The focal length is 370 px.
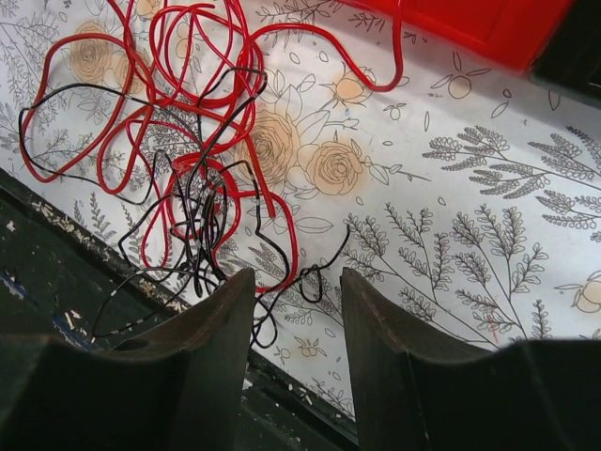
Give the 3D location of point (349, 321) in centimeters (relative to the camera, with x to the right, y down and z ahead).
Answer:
(1.6, 3.1, 12.2)

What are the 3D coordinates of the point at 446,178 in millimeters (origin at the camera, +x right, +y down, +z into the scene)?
(64, -22, 162)

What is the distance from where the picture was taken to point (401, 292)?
6.91 inches

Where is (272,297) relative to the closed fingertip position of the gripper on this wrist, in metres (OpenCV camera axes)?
(-0.014, 0.018, 0.055)

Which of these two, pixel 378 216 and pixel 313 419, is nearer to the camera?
pixel 378 216

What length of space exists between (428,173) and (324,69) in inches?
2.80

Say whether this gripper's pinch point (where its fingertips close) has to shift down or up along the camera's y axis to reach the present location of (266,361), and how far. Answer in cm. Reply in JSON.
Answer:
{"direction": "down", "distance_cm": 5.9}

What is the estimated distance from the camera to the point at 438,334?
0.081m

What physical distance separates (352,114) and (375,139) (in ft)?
0.054

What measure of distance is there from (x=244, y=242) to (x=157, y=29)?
13.6 cm

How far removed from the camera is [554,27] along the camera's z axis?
0.350 feet

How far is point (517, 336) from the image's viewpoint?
157mm

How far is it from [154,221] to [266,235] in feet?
0.267

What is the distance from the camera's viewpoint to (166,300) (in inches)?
9.83

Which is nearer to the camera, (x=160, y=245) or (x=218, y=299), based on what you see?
(x=218, y=299)

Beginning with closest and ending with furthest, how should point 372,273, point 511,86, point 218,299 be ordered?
point 218,299
point 511,86
point 372,273

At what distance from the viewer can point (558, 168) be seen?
14.4 cm

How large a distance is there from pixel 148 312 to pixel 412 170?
19.6 centimetres

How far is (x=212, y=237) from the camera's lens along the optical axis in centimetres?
21.1

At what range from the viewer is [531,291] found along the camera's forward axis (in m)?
0.153

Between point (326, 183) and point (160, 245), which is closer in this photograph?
point (326, 183)

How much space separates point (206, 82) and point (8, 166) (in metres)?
0.202

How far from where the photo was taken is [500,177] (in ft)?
0.502

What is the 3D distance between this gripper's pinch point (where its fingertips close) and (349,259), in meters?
0.044

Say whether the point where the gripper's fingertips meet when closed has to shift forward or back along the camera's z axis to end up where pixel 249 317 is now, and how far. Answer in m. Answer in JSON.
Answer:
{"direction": "back", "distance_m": 0.019}

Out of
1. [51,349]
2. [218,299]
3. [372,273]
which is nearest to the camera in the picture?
[51,349]

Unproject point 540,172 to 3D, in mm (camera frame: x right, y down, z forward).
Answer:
(96, -23, 147)
